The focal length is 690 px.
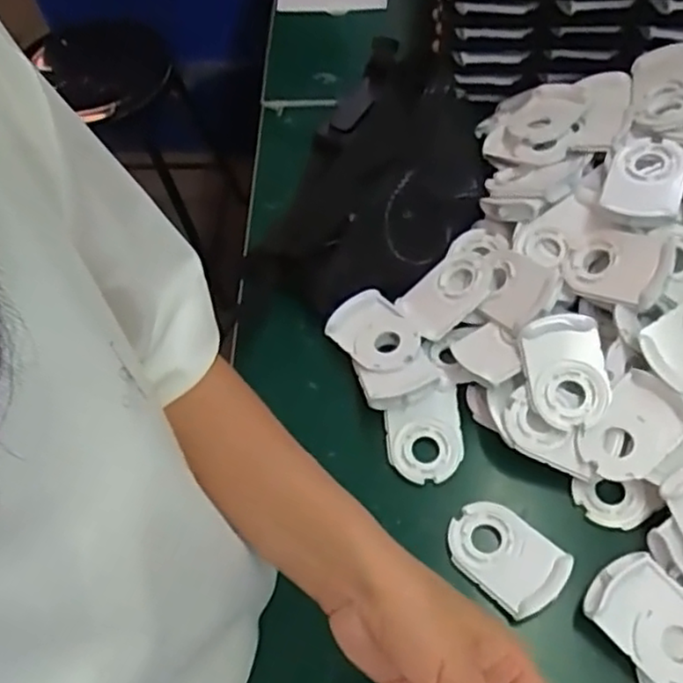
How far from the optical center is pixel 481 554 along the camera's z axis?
484mm

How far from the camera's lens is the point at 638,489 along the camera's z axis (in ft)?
1.636

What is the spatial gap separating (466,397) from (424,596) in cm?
24.4

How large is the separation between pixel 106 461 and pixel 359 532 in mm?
139

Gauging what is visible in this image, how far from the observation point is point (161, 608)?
28.7 cm

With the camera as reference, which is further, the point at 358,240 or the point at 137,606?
the point at 358,240

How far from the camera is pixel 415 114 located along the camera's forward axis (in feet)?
2.090

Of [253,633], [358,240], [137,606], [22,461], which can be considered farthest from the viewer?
[358,240]

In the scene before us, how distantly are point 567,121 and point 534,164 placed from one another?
6.0 cm

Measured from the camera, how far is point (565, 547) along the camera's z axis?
0.492 metres

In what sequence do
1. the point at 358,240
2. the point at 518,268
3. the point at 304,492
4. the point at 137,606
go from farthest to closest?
the point at 358,240 > the point at 518,268 > the point at 304,492 > the point at 137,606

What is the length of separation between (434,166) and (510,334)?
0.170 m

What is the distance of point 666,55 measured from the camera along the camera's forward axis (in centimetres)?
62.4

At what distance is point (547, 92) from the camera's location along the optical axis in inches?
25.49

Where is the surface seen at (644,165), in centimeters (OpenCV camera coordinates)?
(23.7, -13.7, 54.2)

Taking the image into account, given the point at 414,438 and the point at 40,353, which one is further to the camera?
the point at 414,438

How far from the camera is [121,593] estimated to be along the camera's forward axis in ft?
0.850

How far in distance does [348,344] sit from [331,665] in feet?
0.786

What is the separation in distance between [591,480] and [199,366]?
0.295m

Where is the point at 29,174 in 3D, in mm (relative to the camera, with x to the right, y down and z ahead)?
(-116, -62, 257)

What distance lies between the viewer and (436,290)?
1.898ft

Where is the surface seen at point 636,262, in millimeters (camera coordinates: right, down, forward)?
(221, -59, 519)

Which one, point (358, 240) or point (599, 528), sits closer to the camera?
point (599, 528)
